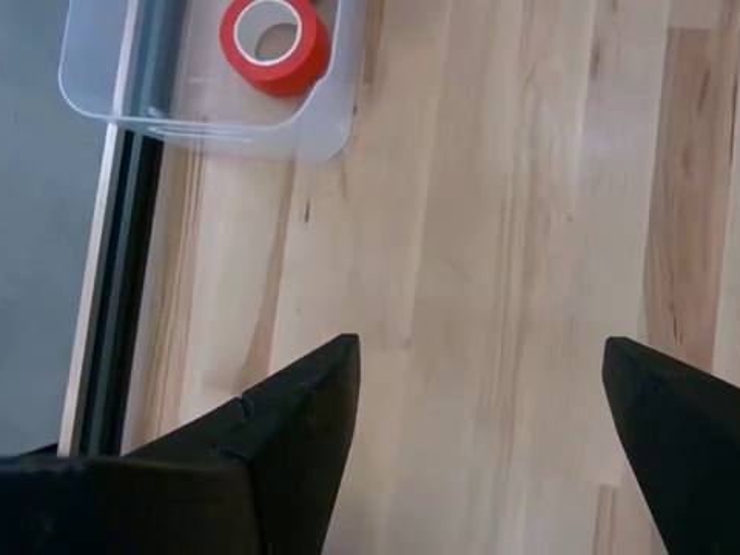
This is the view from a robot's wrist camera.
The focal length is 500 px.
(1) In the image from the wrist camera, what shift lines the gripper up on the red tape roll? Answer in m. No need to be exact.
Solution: Translate 0.11 metres left and 0.07 metres up.
